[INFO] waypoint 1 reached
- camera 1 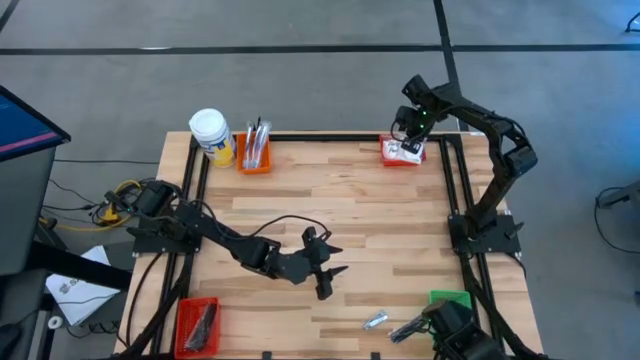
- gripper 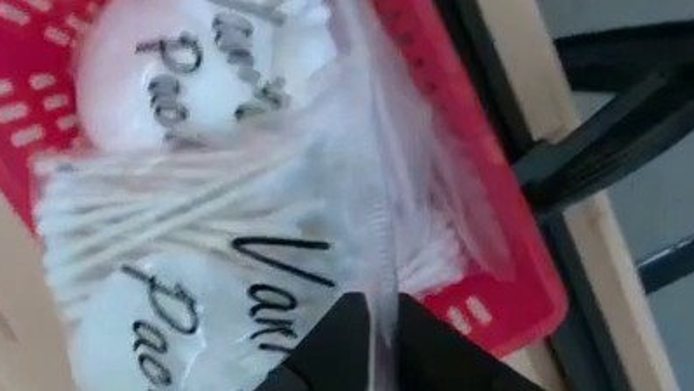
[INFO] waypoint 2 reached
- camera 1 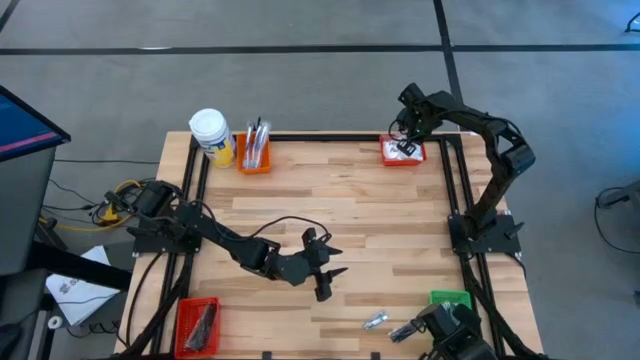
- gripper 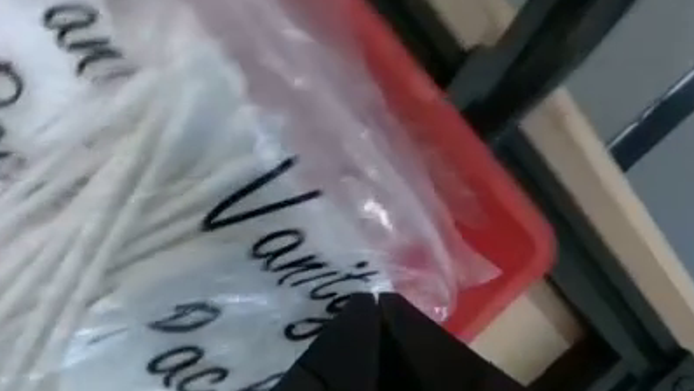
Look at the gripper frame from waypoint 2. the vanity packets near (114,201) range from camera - 10.8 cm
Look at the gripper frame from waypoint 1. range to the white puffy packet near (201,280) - 12.5 cm
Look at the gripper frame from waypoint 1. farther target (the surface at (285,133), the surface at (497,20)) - The surface at (497,20)
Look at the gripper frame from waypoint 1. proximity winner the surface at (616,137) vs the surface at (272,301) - The surface at (272,301)
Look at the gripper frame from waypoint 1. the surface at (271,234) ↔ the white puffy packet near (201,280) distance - 1.9 cm
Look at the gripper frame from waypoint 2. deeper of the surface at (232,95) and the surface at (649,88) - The surface at (649,88)
